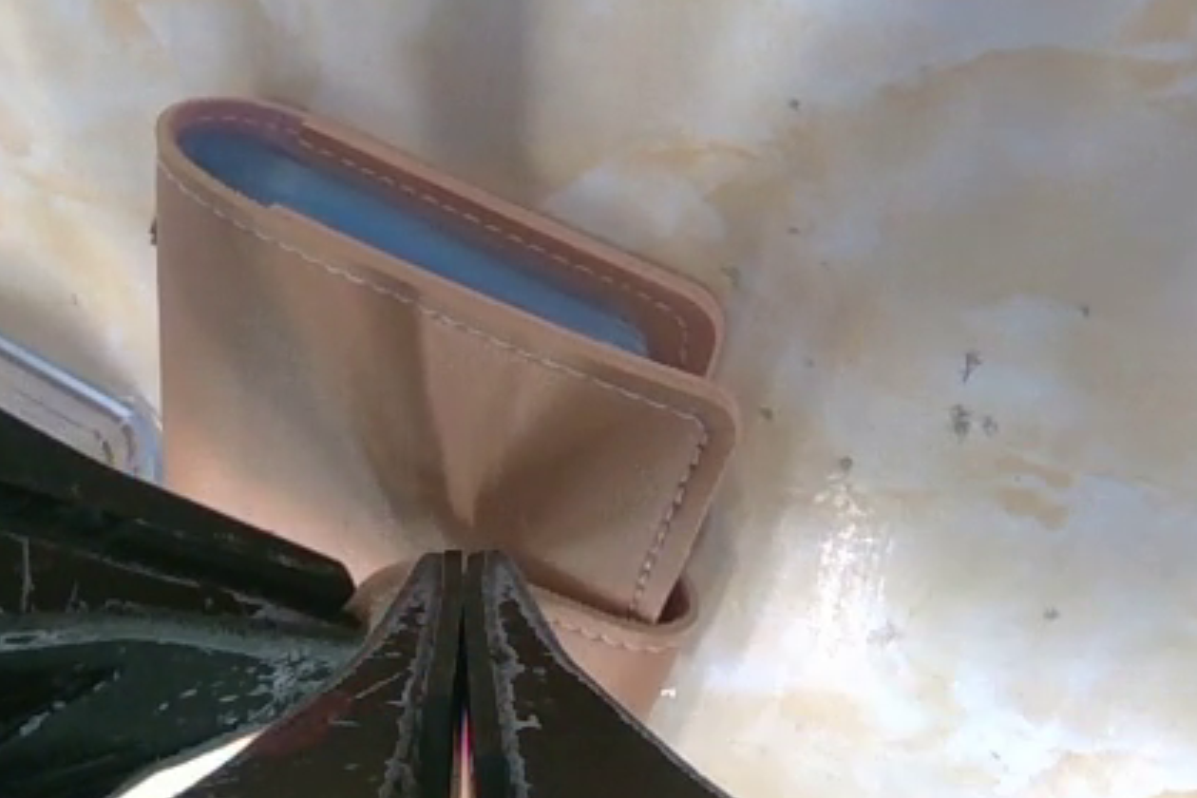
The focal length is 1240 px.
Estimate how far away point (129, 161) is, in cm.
17.7
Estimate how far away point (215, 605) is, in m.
0.129
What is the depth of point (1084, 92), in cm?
10.8
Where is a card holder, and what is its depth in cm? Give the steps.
Position in the image: (434, 366)
Edge pixels: (160, 272), (704, 515)
Size in the image = sqrt((704 - 160)^2 + (515 - 272)^2) = 596 px
Physical size: about 6.9 cm
Depth = focal length * physical size / size in the image = 1240 * 6.9 / 596 = 14.4 cm
